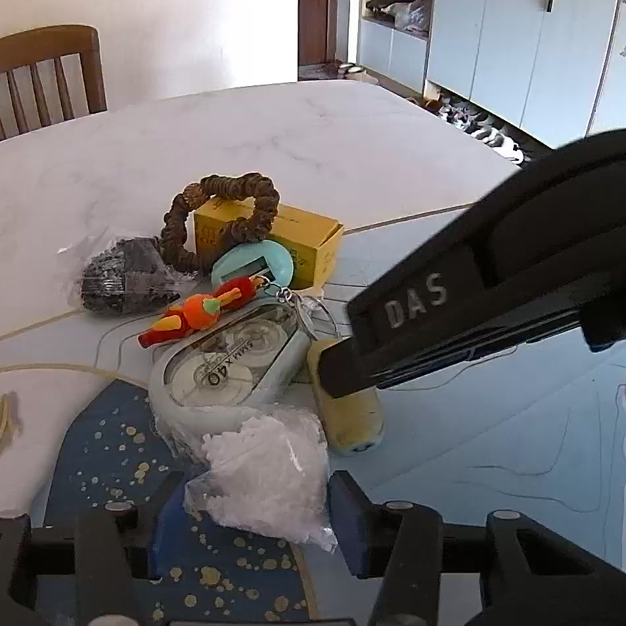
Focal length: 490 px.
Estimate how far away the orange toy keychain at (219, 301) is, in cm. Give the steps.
Actual span ≈ 6.2 cm
Endpoints: (139, 340), (266, 279)
Span in pixels = √((266 − 139)² + (340 − 279)²) = 141 px
Distance = focal length × actual span / span in pixels = 490 × 6.2 / 141 = 21.5 cm
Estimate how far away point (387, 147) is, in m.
0.364
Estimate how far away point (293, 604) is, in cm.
15.3
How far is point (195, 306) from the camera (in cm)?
20.4
